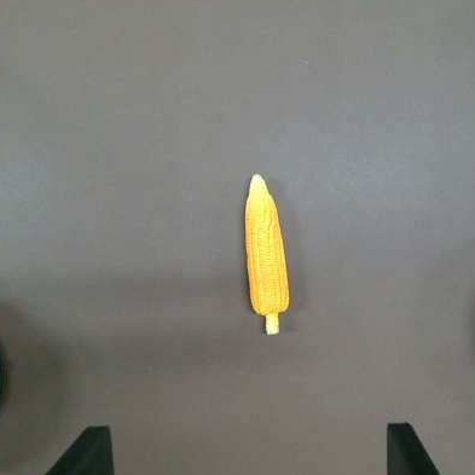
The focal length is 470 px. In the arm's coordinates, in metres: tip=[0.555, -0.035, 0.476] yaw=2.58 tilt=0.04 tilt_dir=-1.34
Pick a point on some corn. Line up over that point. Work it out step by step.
Corn: at (267, 267)
Going straight down, the gripper lands at: (279, 277)
Offset right in the image ~ -0.015 m
Offset up in the image ~ 0.013 m
Image right, in the arm's axes = (cos(yaw), sin(yaw)) = (cos(2.58), sin(2.58)) = (-0.846, 0.533)
Image up, in the arm's axes = (-sin(yaw), cos(yaw)) = (-0.533, -0.846)
Move = offset right * image right + offset up * image up = -0.015 * (-0.846, 0.533) + 0.013 * (-0.533, -0.846) = (0.006, -0.019) m
New position = tip + move = (0.555, -0.035) + (0.006, -0.019) = (0.561, -0.054) m
Distance to move = sqrt(0.006**2 + (-0.019)**2) = 0.01992 m
Already lined up (within 0.02 m)? 0.01992 < 0.02, so yes
